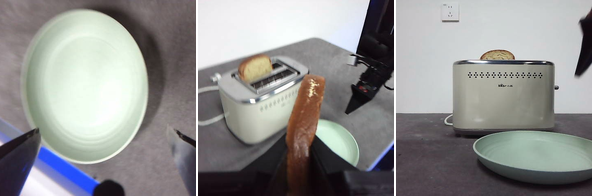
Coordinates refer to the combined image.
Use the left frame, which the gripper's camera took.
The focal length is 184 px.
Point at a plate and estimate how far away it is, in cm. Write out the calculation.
Position in the image: (86, 84)
Endpoints: (84, 9), (84, 163)
Apparent size = 163 − 9 = 154 px
True size ≈ 20.3 cm
Depth = focal length × true size ÷ apparent size = 184 × 20.3 ÷ 154 = 24.3 cm
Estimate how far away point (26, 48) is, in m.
0.32
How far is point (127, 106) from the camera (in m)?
0.24
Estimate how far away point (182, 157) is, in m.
0.11
